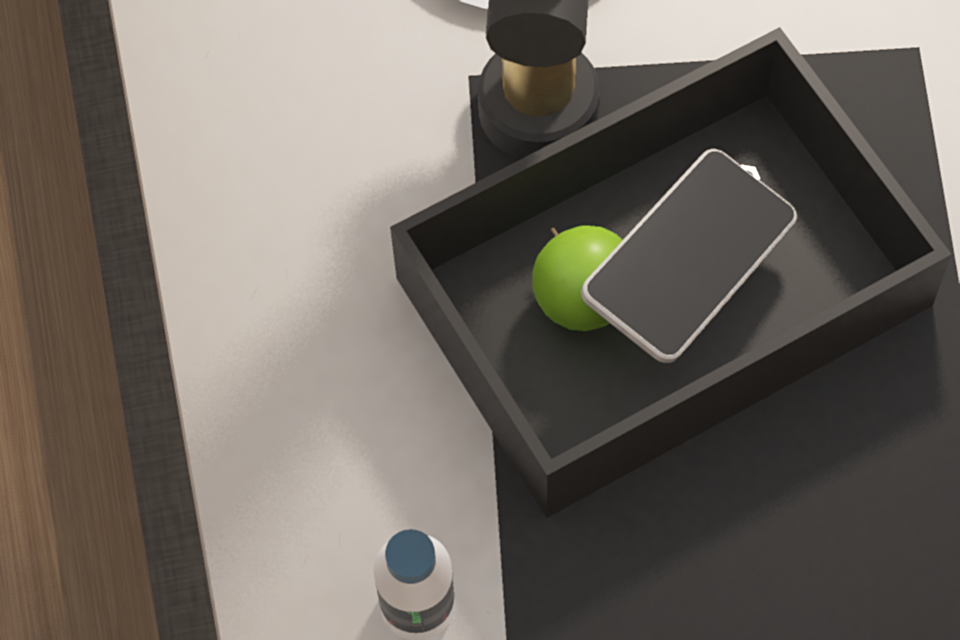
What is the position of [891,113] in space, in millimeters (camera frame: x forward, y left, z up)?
(1580, -287, 144)

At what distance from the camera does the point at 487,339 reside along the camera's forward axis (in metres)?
1.508

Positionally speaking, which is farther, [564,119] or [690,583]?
[564,119]

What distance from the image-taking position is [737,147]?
1.567 metres

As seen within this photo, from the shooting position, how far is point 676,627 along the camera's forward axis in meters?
1.422

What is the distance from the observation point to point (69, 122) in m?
2.313

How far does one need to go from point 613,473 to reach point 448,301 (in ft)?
0.502

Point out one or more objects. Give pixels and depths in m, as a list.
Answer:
- bottle [414,585]: 1.353 m

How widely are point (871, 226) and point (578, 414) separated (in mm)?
239

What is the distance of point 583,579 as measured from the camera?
1438 millimetres

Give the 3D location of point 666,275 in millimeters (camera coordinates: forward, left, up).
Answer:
(1452, -120, 29)

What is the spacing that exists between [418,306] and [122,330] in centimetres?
84.9

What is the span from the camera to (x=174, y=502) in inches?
87.08

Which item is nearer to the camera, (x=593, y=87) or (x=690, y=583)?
(x=690, y=583)

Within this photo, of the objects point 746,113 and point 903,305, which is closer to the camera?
point 903,305

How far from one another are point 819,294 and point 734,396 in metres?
0.112

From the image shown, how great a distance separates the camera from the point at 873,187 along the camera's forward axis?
1490 millimetres

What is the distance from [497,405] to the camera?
1425 millimetres
